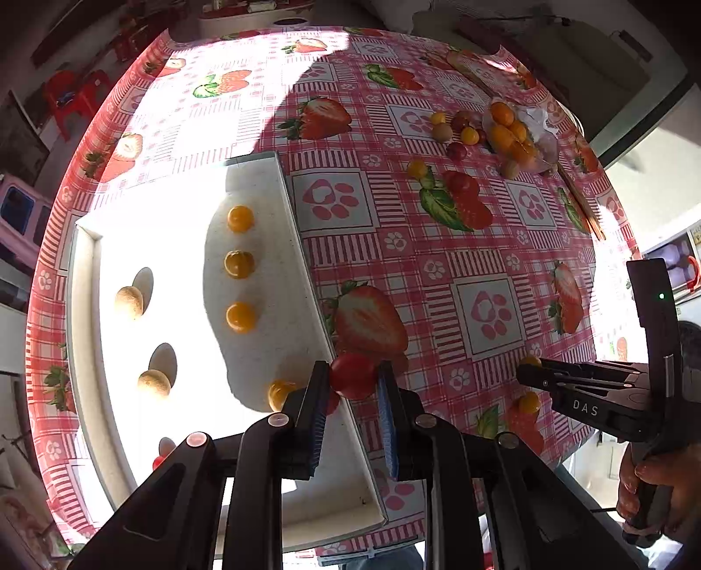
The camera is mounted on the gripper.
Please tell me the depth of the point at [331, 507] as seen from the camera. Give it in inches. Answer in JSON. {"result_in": 6.2}
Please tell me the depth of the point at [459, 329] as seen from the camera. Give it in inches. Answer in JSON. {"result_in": 8.3}
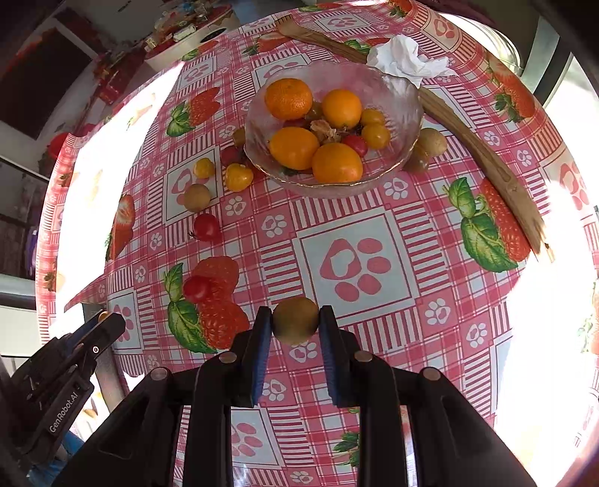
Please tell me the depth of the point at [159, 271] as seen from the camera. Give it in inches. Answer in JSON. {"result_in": 7.8}
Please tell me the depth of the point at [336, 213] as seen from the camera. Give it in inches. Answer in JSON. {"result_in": 6.4}
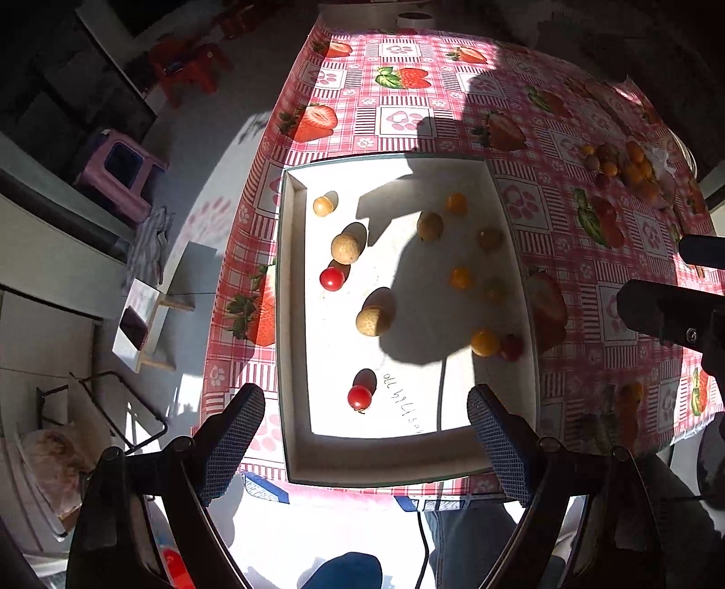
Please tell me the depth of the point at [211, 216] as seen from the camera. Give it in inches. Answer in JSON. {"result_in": 37.2}
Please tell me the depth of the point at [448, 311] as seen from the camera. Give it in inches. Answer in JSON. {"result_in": 9.4}
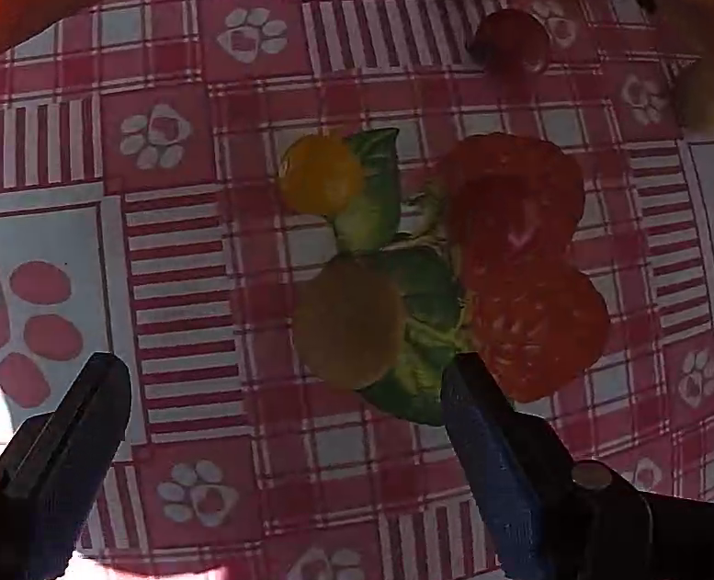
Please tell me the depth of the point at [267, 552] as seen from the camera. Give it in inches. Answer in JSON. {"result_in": 5.3}
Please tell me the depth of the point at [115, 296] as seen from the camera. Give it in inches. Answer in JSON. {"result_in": 5.3}
